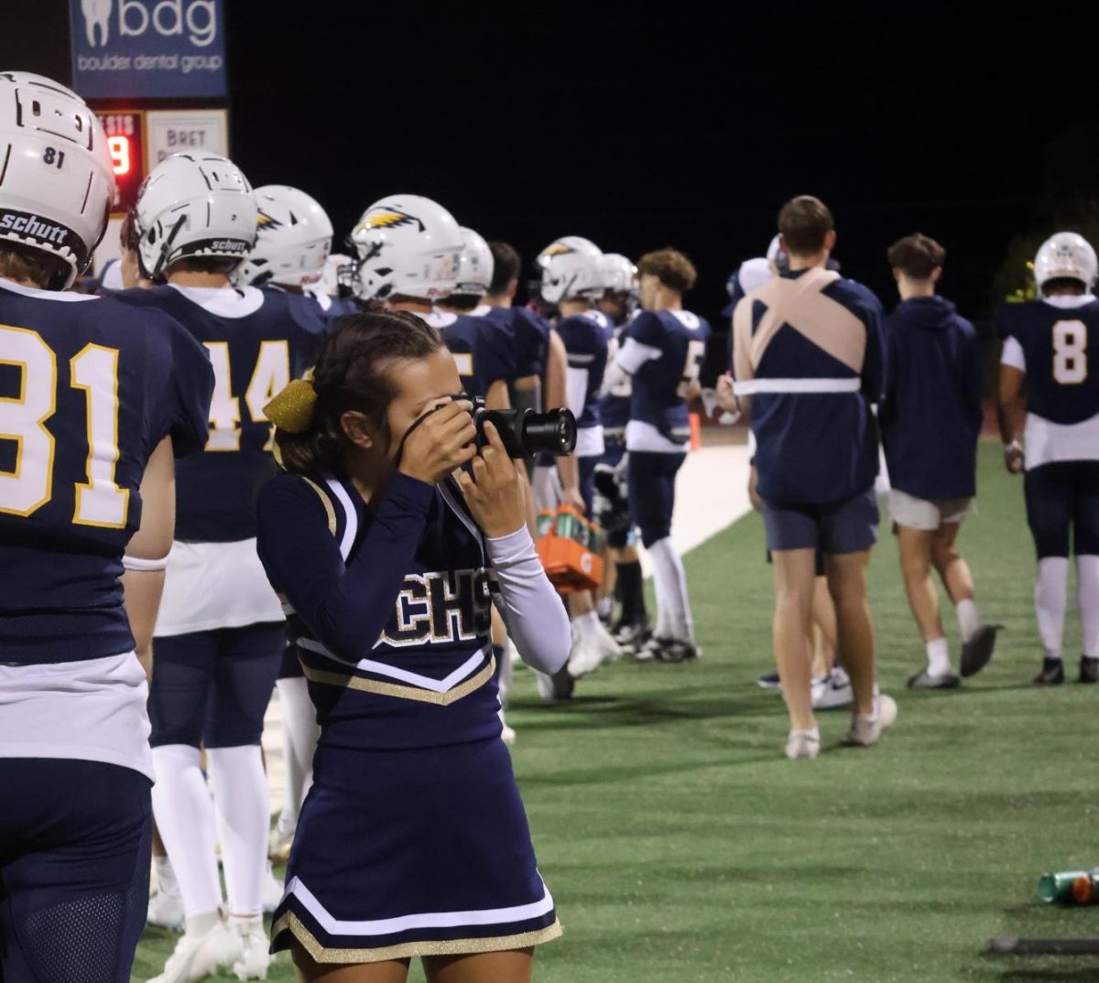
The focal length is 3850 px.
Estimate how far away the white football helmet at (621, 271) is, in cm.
2261.7
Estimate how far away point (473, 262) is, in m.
14.72
